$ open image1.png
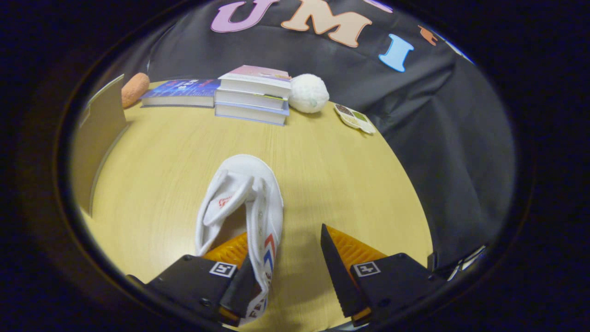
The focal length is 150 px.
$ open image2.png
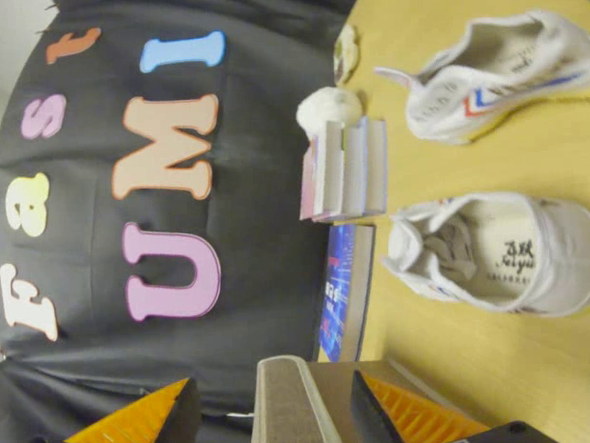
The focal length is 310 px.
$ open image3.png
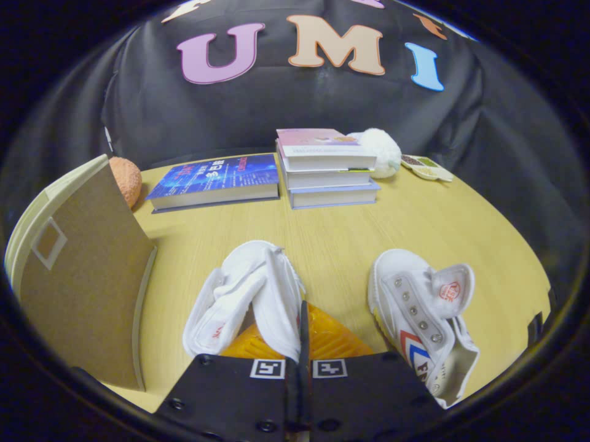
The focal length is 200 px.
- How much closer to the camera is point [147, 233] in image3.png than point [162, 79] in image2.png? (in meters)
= 0.585
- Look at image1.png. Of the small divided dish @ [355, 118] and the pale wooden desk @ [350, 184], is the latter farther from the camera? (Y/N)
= N
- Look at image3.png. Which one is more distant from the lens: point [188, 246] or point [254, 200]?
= point [254, 200]
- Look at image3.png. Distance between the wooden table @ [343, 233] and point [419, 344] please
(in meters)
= 0.211
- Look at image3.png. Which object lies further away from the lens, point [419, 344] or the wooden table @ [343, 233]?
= wooden table @ [343, 233]
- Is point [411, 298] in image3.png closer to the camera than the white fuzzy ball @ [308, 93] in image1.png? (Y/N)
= Y
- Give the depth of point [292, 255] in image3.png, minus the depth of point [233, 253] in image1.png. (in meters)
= 0.170
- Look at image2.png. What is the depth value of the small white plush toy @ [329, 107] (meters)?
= 0.552
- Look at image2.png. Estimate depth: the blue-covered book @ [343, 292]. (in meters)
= 0.510
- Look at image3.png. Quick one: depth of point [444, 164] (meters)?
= 0.714
